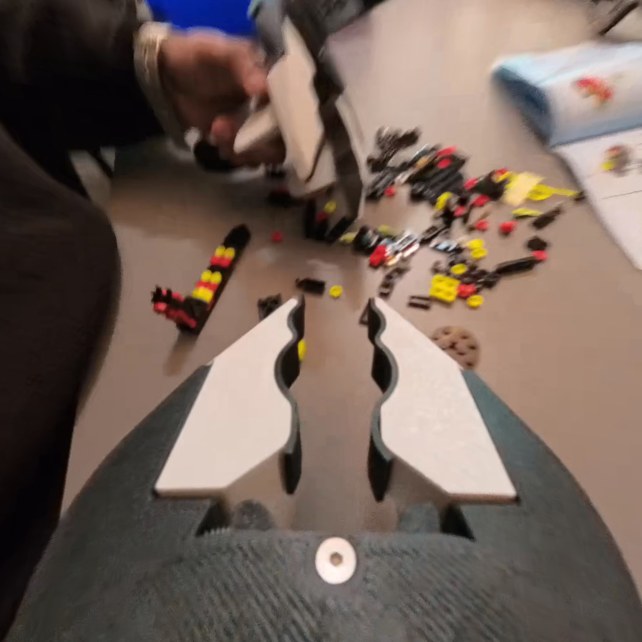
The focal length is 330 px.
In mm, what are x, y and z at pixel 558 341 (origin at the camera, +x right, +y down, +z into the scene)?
(144, 13, 195)

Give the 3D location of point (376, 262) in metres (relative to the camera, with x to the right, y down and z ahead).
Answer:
(0.041, -0.042, 0.242)

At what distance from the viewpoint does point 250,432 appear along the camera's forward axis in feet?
0.24

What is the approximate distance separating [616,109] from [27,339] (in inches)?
17.92

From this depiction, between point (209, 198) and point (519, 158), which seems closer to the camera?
point (519, 158)

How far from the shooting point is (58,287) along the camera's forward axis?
0.24 metres

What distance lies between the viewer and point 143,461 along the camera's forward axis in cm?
6.9

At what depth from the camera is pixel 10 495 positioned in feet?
0.66

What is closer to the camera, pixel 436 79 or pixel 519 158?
pixel 519 158

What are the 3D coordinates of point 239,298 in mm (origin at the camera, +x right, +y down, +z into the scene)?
(-60, -17, 255)

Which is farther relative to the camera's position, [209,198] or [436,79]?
[436,79]

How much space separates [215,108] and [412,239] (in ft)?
0.60

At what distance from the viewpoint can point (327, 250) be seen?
263mm

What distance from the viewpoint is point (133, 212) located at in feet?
1.07

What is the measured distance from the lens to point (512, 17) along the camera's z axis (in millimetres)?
382

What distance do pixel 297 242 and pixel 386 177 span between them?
97mm

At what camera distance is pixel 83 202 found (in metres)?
0.28

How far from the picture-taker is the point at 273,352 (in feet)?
0.32

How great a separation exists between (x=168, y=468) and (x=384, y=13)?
57.7cm

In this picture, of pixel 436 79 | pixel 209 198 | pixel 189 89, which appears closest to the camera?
pixel 189 89

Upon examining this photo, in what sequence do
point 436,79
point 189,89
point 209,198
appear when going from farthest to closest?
point 436,79 > point 209,198 > point 189,89

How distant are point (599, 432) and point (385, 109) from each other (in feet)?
1.08

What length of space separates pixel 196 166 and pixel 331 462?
1.022ft
